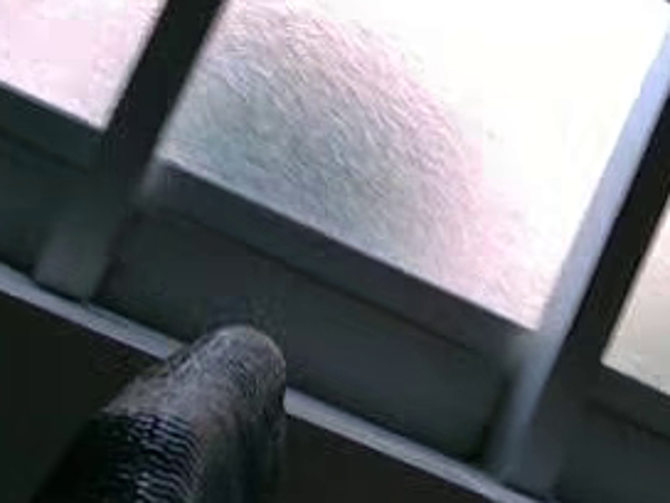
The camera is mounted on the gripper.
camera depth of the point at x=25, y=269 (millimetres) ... 365
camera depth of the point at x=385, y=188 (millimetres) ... 408
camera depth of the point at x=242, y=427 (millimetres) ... 88
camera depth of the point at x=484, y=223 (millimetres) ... 413
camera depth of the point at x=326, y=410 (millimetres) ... 349
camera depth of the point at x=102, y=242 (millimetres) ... 342
